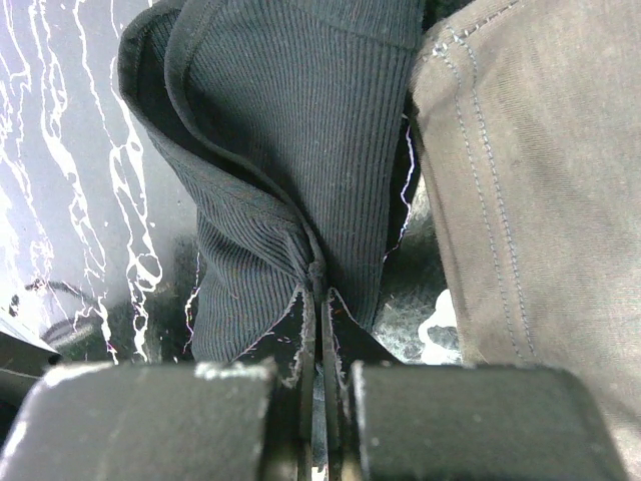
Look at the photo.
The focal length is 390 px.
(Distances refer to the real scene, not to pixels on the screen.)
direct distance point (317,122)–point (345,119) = 0.01 meters
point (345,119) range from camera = 0.12 meters
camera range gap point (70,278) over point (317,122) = 0.13 meters
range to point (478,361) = 0.13 meters
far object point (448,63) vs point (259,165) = point (259,165)
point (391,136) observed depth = 0.12 meters
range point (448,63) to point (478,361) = 0.09 meters
